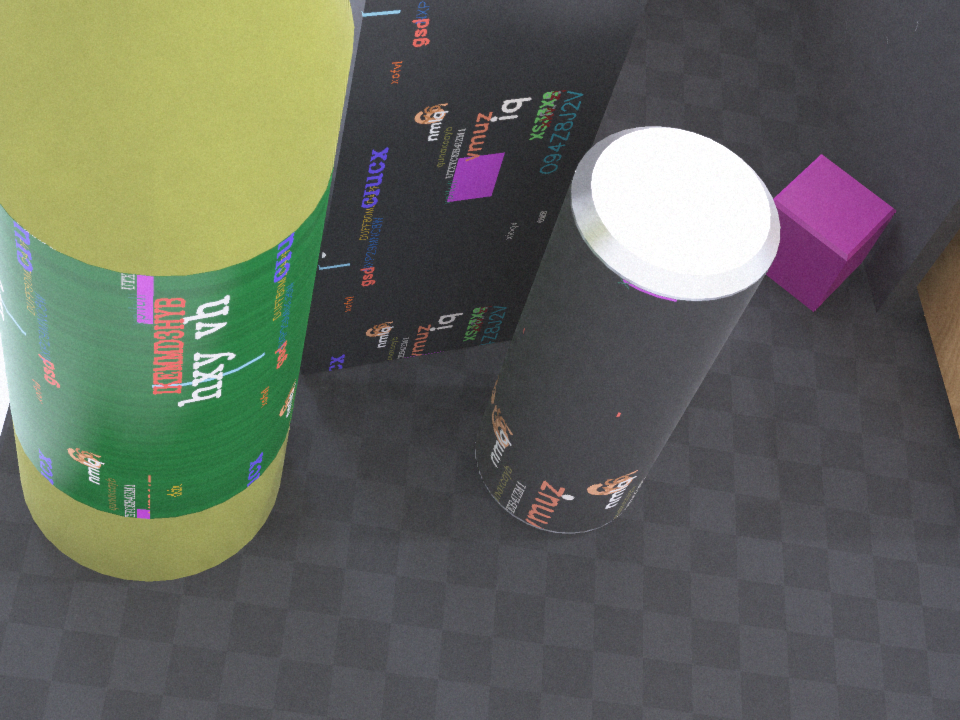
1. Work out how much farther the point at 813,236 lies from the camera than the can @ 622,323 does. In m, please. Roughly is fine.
0.14 m
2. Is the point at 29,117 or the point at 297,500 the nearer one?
the point at 29,117
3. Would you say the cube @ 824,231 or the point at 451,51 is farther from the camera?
the cube @ 824,231
